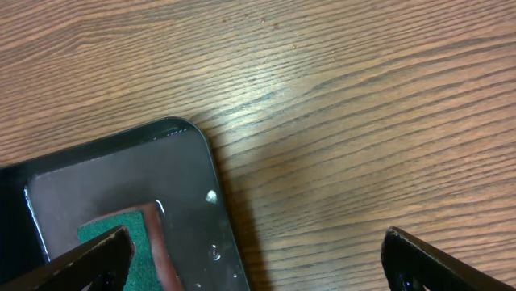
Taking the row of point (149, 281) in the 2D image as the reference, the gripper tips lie above it.
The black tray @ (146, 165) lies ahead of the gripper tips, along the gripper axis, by 12.1 cm.
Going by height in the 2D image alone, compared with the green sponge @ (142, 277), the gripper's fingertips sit higher.
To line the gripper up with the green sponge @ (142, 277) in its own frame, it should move 8.8 cm to the left and 10.6 cm down.
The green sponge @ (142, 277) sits 15.4 cm from the gripper's fingertips.
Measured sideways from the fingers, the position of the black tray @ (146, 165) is 9.3 cm to the left.
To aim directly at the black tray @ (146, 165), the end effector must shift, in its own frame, down.
